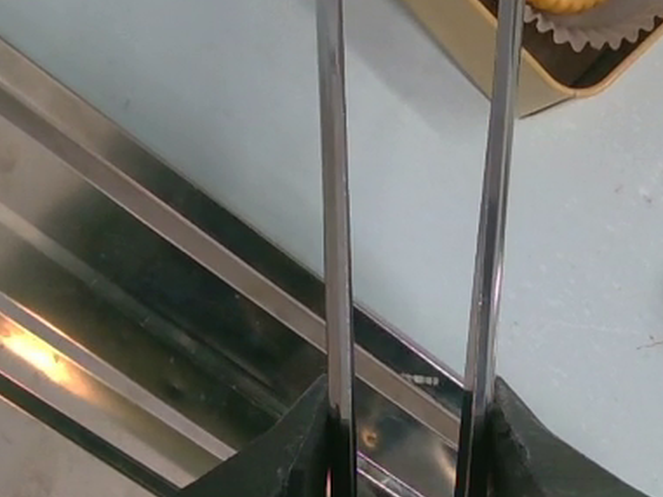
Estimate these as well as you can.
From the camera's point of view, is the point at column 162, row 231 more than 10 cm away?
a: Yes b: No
a
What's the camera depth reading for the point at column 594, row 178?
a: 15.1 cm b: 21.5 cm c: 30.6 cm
b
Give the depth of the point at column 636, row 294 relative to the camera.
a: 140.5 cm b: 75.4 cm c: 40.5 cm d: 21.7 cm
d
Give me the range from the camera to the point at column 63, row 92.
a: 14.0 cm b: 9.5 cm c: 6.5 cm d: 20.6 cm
d
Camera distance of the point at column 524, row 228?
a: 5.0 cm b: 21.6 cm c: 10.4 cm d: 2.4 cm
b
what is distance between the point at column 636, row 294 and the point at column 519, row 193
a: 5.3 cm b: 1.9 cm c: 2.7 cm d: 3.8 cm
a
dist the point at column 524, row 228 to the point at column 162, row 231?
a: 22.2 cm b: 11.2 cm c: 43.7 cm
b
